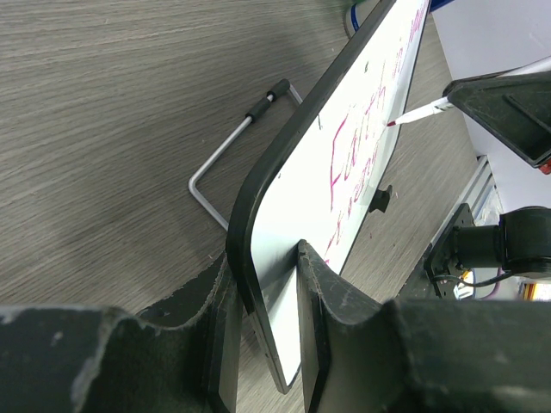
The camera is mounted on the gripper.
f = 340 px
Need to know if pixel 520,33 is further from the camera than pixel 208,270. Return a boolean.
True
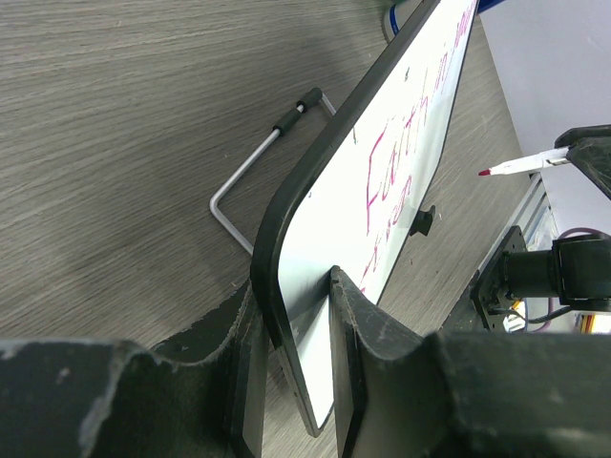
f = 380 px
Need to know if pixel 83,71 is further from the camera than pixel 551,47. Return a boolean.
False
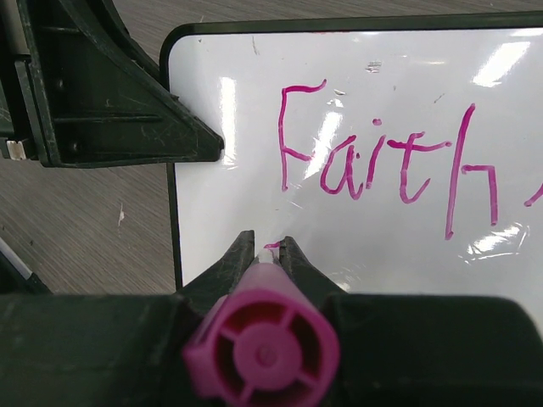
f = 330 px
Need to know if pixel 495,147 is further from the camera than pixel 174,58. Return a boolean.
False
